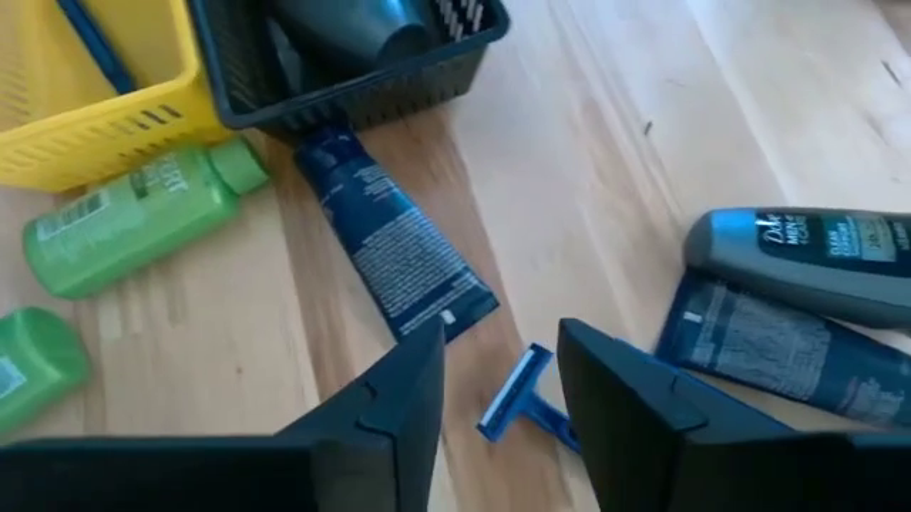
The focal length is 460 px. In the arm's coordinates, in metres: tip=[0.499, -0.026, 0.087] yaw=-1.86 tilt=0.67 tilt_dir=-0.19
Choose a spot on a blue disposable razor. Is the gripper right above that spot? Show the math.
Blue disposable razor: pixel (515, 396)
Going straight down, the gripper lands at: (505, 362)
Offset right in the picture ≈ 0.004 m
Offset up in the picture ≈ -0.013 m
Picture right, in the arm's axes = (cos(yaw), sin(yaw)) = (cos(-1.86), sin(-1.86)) = (-0.285, -0.958)
Picture up, in the arm's axes = (-sin(yaw), cos(yaw)) = (0.958, -0.285)
Move = offset right × picture right + offset up × picture up = 0.004 × (-0.285, -0.958) + (-0.013) × (0.958, -0.285) = (-0.014, 0.000) m
New position = tip + move = (0.499, -0.026) + (-0.014, 0.000) = (0.485, -0.026) m
Distance to move = √((-0.014)² + 0.000²) = 0.014 m
Lined up (within 0.02 m)? 0.014 < 0.02, so yes
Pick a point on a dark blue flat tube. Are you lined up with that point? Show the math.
Dark blue flat tube: pixel (392, 235)
Going straight down, the gripper lands at: (505, 362)
Offset right in the picture ≈ -0.045 m
Offset up in the picture ≈ 0.049 m
Picture right, in the arm's axes = (cos(yaw), sin(yaw)) = (cos(-1.86), sin(-1.86)) = (-0.285, -0.958)
Picture up, in the arm's axes = (-sin(yaw), cos(yaw)) = (0.958, -0.285)
Move = offset right × picture right + offset up × picture up = -0.045 × (-0.285, -0.958) + 0.049 × (0.958, -0.285) = (0.060, 0.029) m
New position = tip + move = (0.499, -0.026) + (0.060, 0.029) = (0.559, 0.003) m
Distance to move = √(0.060² + 0.029²) = 0.067 m
Lined up (within 0.02 m)? 0.067 ≥ 0.02, so no
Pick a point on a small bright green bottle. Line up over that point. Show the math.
Small bright green bottle: pixel (135, 208)
Going straight down, the gripper lands at: (505, 362)
Offset right in the picture ≈ -0.150 m
Offset up in the picture ≈ 0.059 m
Picture right, in the arm's axes = (cos(yaw), sin(yaw)) = (cos(-1.86), sin(-1.86)) = (-0.285, -0.958)
Picture up, in the arm's axes = (-sin(yaw), cos(yaw)) = (0.958, -0.285)
Move = offset right × picture right + offset up × picture up = -0.150 × (-0.285, -0.958) + 0.059 × (0.958, -0.285) = (0.099, 0.127) m
New position = tip + move = (0.499, -0.026) + (0.099, 0.127) = (0.598, 0.101) m
Distance to move = √(0.099² + 0.127²) = 0.161 m
Lined up before the move (within 0.02 m)? 0.161 ≥ 0.02, so no
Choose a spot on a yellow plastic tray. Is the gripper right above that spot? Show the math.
Yellow plastic tray: pixel (86, 130)
Going straight down, the gripper lands at: (505, 362)
Offset right in the picture ≈ -0.158 m
Offset up in the picture ≈ 0.081 m
Picture right, in the arm's axes = (cos(yaw), sin(yaw)) = (cos(-1.86), sin(-1.86)) = (-0.285, -0.958)
Picture up, in the arm's axes = (-sin(yaw), cos(yaw)) = (0.958, -0.285)
Move = offset right × picture right + offset up × picture up = -0.158 × (-0.285, -0.958) + 0.081 × (0.958, -0.285) = (0.123, 0.128) m
New position = tip + move = (0.499, -0.026) + (0.123, 0.128) = (0.622, 0.102) m
Distance to move = √(0.123² + 0.128²) = 0.178 m
Lined up (within 0.02 m)? 0.178 ≥ 0.02, so no
